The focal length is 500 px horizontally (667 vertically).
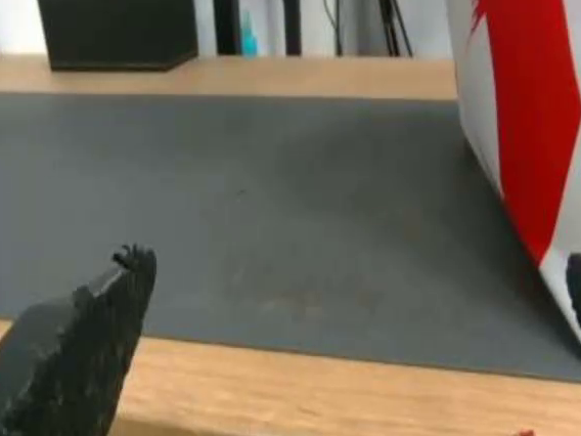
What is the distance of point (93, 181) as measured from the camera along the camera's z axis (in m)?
0.448

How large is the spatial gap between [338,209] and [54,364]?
307 mm

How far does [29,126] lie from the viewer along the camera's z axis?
0.592 meters

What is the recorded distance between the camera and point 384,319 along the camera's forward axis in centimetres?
27.8

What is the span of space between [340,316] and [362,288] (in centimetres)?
2.7

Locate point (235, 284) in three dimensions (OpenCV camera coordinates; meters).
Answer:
(-0.034, 0.031, 0.313)

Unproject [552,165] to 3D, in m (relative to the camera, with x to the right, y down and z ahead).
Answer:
(0.127, -0.019, 0.233)

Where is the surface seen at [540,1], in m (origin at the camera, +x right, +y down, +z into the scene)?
(0.113, -0.073, 0.222)

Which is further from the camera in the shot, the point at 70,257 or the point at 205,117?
the point at 205,117

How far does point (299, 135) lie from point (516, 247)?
0.248m

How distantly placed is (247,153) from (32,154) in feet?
0.713

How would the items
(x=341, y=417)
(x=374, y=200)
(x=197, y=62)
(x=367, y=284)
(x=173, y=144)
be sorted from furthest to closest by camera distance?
(x=197, y=62)
(x=173, y=144)
(x=374, y=200)
(x=367, y=284)
(x=341, y=417)

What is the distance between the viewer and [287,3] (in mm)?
1511

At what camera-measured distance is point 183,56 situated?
84.9 cm

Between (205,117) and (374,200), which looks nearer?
(374,200)

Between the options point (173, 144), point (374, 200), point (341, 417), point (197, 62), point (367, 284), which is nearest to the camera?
point (341, 417)

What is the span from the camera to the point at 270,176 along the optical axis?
0.437m

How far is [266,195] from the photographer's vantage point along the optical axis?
1.337ft

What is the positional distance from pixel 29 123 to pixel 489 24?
528 mm

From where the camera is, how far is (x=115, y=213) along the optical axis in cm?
39.5

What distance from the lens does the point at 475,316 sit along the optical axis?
10.82 inches

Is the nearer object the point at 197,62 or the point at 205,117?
the point at 205,117
